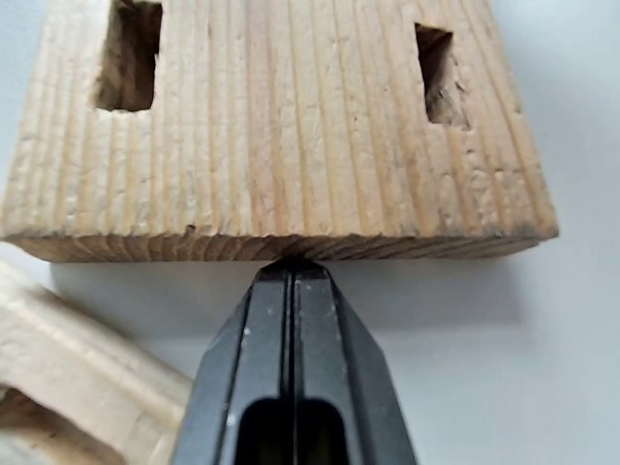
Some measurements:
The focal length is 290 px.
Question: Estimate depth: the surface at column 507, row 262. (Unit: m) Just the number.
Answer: 0.097

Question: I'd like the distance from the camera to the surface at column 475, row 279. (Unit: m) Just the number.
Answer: 0.095

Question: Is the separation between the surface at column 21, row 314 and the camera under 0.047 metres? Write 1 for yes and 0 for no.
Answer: 0

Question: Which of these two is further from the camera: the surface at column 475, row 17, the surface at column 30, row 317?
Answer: surface at column 475, row 17

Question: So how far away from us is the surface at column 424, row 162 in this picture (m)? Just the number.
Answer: 0.082

